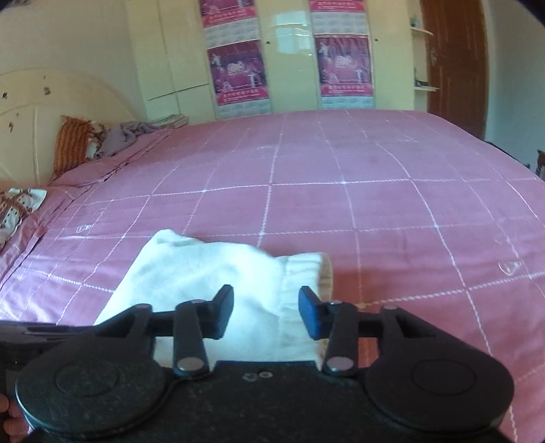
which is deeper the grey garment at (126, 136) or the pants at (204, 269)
The grey garment is deeper.
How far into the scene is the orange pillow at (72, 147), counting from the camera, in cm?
The camera is 91.6 cm from the orange pillow at (72, 147).
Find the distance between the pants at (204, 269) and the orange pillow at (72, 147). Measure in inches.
About 46.1 in.
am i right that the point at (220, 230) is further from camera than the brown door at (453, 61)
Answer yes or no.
no
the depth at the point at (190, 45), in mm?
It's about 1433 mm away.
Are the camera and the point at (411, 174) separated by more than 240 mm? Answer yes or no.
yes
